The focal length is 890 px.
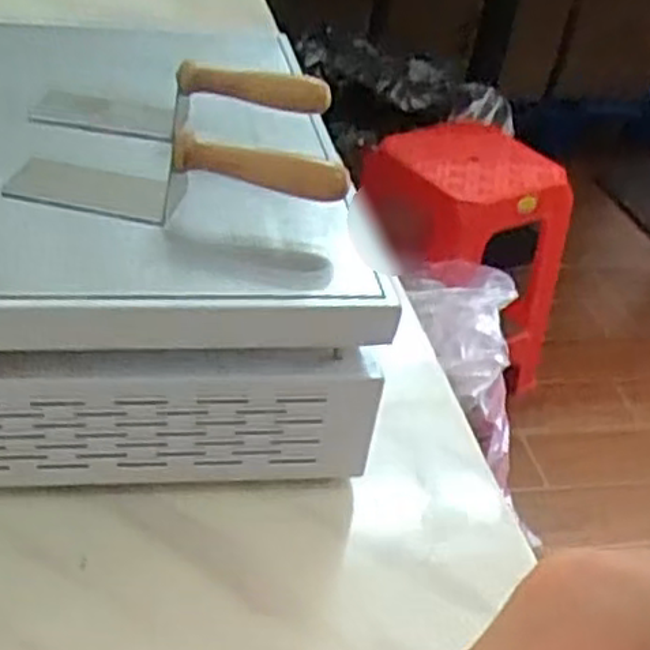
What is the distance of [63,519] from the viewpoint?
49.9cm

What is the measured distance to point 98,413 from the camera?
0.477m

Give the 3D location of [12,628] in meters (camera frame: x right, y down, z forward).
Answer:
(-0.162, 0.157, 0.437)

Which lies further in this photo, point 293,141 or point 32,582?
point 293,141

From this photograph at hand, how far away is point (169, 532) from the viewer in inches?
19.87

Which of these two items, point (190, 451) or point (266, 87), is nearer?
point (190, 451)

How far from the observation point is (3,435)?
475 mm

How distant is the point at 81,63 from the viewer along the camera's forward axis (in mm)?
658

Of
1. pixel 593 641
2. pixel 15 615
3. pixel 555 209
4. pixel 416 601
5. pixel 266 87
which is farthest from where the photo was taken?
pixel 555 209

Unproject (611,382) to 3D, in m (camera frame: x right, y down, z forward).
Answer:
(0.605, 0.126, 1.916)

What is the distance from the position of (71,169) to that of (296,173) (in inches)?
5.79

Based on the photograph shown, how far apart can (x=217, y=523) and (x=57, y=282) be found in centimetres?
17.1

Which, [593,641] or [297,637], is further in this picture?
[297,637]

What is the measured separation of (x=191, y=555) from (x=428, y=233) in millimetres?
1057

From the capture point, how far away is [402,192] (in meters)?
1.463

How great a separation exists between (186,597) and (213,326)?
15.0cm

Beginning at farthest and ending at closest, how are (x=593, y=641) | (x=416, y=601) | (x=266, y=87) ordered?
(x=266, y=87), (x=416, y=601), (x=593, y=641)

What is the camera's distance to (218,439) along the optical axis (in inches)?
19.84

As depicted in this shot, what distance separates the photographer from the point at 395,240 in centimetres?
145.2

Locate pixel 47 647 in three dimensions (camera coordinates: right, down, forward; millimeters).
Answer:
(-143, 165, 430)

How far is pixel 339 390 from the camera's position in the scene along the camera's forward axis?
49.7 centimetres

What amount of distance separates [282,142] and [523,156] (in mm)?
1047

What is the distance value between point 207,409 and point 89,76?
0.286 meters
